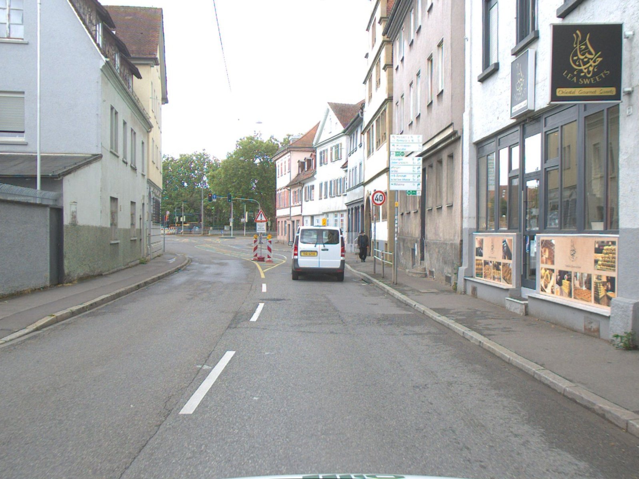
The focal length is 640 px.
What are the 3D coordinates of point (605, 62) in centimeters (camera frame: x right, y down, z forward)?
(358, -211, 805)

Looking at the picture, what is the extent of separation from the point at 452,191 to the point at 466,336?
30.7ft

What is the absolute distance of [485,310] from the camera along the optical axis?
13184 mm

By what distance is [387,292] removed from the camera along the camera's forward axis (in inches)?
752

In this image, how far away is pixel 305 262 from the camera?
21947 mm

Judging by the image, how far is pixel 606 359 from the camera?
778cm

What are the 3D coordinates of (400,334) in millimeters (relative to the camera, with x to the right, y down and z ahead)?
(1350, 1506, 10693)

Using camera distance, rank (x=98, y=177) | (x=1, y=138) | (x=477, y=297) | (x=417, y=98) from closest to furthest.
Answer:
1. (x=477, y=297)
2. (x=98, y=177)
3. (x=417, y=98)
4. (x=1, y=138)

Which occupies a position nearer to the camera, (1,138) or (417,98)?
(417,98)

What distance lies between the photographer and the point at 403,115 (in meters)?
26.7

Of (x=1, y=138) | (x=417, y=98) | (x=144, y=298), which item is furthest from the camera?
(x=1, y=138)

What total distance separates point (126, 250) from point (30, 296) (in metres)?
12.8

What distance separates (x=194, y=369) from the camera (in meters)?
7.57

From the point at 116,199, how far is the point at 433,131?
12.6m

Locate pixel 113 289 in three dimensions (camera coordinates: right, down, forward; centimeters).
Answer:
(-573, 133, 1797)

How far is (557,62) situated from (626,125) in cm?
130

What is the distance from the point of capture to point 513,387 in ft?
22.9

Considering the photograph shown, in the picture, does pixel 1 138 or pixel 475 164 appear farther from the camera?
pixel 1 138

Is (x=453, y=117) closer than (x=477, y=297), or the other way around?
(x=477, y=297)

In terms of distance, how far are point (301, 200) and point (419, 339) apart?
6288cm

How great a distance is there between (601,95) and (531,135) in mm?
4904

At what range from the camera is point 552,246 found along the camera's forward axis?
11.5m

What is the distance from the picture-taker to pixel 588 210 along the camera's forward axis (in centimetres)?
1070
